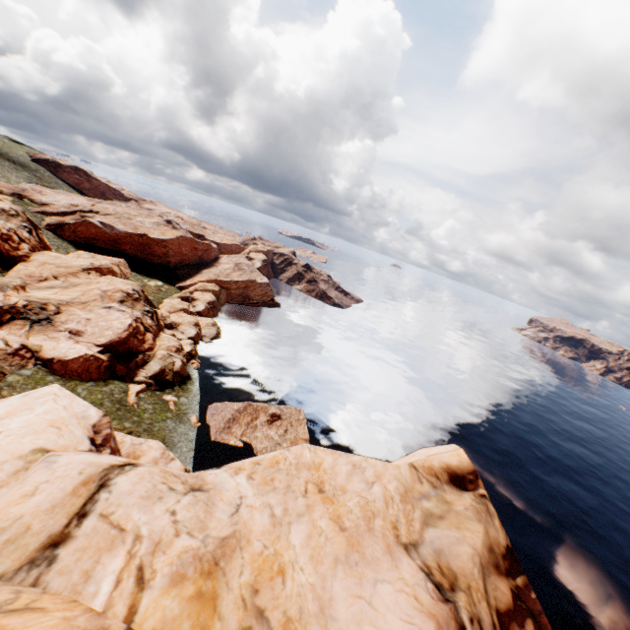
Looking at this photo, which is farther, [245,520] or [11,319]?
[11,319]

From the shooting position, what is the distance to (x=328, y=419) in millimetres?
48000

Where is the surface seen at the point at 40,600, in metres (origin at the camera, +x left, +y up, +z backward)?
(4.35, -4.54, -5.00)

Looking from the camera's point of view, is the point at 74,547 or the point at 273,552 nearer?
the point at 74,547

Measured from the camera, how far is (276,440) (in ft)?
130

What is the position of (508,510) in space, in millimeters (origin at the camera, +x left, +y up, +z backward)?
(-25925, -26189, -42219)

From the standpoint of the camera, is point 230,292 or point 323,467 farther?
point 230,292

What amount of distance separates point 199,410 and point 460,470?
34643 mm

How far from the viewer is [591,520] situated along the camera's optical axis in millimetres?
45906

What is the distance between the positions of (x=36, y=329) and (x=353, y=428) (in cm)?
4249

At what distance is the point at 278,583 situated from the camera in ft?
23.6

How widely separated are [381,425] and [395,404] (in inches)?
368

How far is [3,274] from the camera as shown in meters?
43.3

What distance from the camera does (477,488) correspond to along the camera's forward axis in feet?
45.6

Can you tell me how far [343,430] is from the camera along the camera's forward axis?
4672 centimetres

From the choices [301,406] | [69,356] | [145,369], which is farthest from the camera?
[301,406]

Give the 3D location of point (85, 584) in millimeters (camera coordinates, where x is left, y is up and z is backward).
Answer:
(4173, -4888, -5719)

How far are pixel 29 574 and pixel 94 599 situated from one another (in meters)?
1.23

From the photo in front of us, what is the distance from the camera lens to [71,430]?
11656 mm

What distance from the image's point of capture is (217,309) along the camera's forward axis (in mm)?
69750

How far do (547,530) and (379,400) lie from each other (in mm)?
28257

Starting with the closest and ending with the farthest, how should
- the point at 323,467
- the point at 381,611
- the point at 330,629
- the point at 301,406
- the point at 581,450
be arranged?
the point at 330,629 → the point at 381,611 → the point at 323,467 → the point at 301,406 → the point at 581,450

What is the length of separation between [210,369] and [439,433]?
40362mm
